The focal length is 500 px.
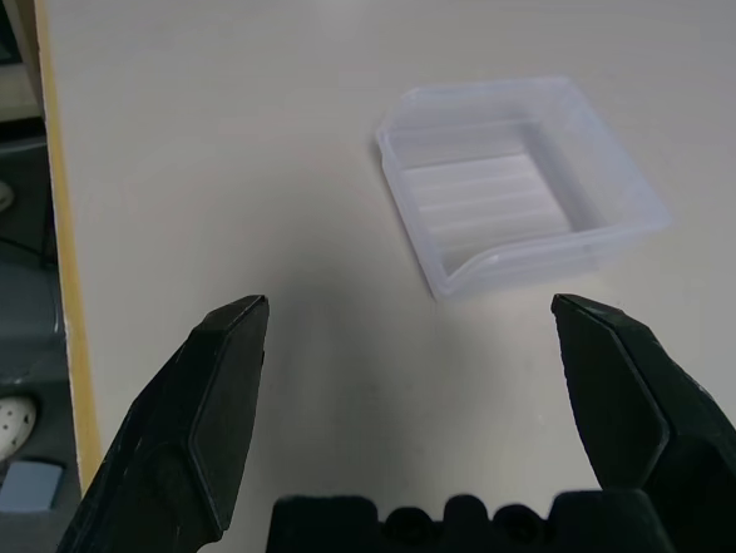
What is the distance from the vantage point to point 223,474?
0.293 feet

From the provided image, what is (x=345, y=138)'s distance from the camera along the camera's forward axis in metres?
0.268

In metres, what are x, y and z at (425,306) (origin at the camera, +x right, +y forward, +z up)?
(0.025, 0.216, -0.013)

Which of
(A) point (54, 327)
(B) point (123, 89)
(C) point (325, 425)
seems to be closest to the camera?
(C) point (325, 425)

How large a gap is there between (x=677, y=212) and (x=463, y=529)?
0.268 metres

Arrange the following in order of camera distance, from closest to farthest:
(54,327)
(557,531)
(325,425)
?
(557,531) < (325,425) < (54,327)

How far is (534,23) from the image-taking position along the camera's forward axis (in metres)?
0.362

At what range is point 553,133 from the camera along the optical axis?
28.1 centimetres

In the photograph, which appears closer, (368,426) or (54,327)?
(368,426)

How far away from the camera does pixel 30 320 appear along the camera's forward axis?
46.8 cm

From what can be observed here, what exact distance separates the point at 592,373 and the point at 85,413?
164 millimetres

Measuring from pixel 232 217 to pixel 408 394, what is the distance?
0.371 ft

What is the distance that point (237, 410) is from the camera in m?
0.101

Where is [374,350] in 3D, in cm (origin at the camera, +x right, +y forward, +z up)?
(0.2, 20.2, -3.0)

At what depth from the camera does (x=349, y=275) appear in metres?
0.220

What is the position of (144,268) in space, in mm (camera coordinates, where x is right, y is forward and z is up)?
(-94, 207, 3)

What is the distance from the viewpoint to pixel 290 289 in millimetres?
212

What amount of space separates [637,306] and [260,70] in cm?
24.3

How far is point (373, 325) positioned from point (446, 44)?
221mm

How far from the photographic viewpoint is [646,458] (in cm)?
7.9

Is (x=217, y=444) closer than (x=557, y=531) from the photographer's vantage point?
No

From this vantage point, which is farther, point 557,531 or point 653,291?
point 653,291

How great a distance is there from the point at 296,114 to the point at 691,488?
25.1cm
